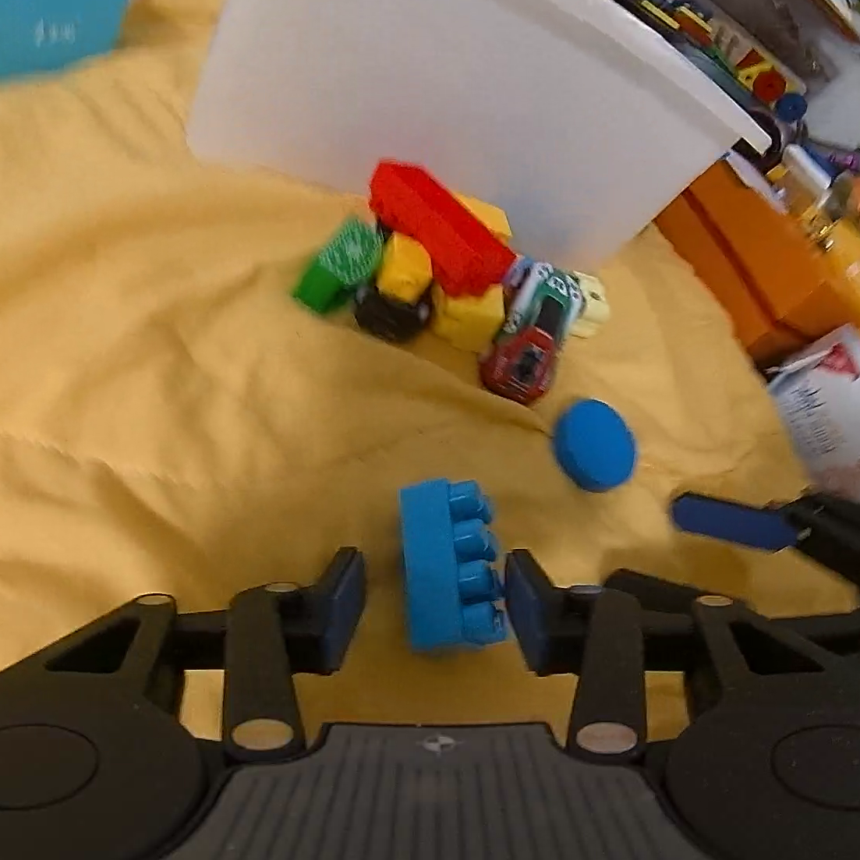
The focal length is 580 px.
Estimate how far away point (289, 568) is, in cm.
15.4
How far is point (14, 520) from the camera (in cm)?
11.6
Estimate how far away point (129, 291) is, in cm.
16.6
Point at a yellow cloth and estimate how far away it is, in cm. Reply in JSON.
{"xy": [44, 346], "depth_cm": 14.2}
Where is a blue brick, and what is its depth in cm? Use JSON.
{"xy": [451, 564], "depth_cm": 15.0}
